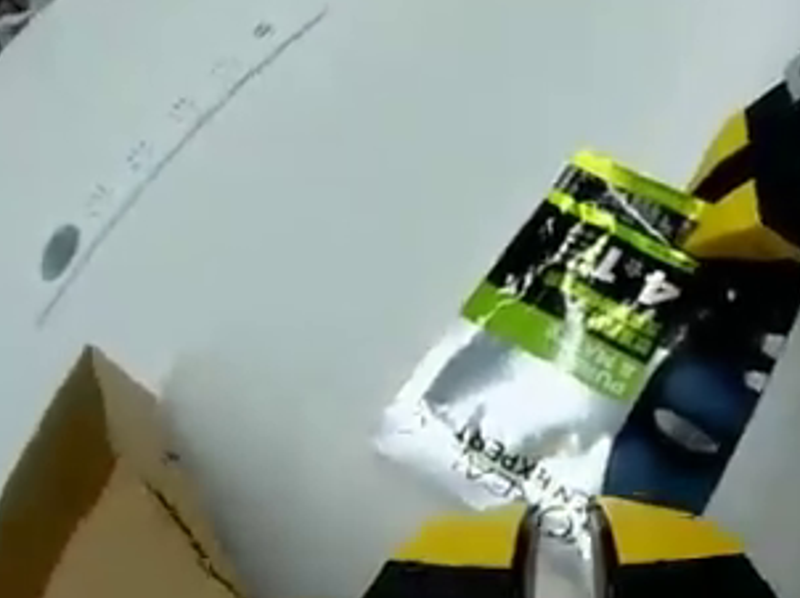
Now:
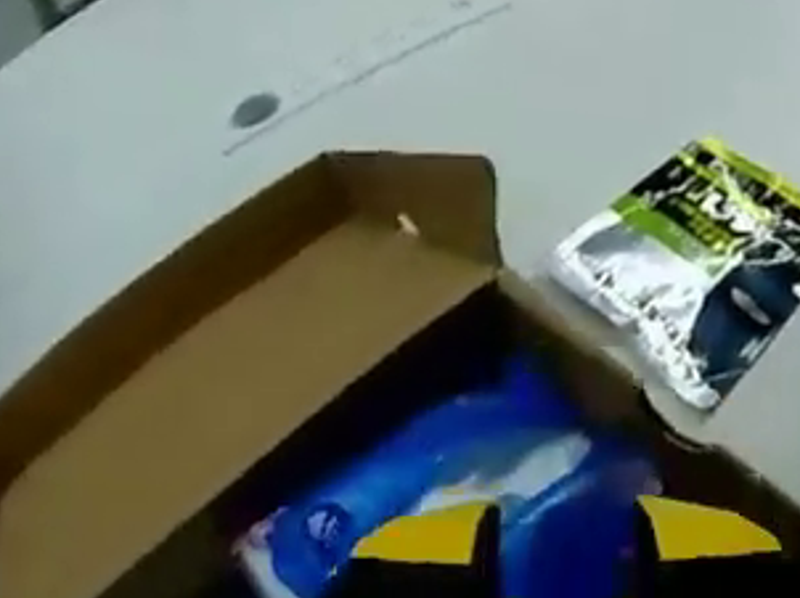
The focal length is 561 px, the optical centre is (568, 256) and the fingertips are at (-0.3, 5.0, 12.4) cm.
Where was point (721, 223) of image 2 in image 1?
[625, 298]
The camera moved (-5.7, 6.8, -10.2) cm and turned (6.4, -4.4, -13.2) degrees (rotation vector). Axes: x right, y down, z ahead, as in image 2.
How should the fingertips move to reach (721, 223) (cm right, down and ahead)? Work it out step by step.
Same point in image 1: (625, 298)
Lens distortion: small
With the camera's turn undone = (625, 298) rotated by (-6.4, 4.4, 13.2) degrees = (651, 379)
Disparity in y = 379 - 223 = 156 px
Pixels from centre = 379 - 256 = 123 px
Depth = (focal length · move down - pixels from centre · move ahead) / disparity = (561 · 6.8 - 123 · (-10.2)) / 156 = (3814.8 - (-1254.6)) / 156 = 5069.4 / 156 = 32.5 cm
Right of the camera ≈ 9.1 cm
Down from the camera ≈ -2.0 cm
From the fingertips = (right, down, depth) - fingertips = (9.1, -2.0, 32.5) - (-0.3, 5.0, 12.4) = (9.4, -7.0, 20.1) cm
Is that point where the fingertips would close? no
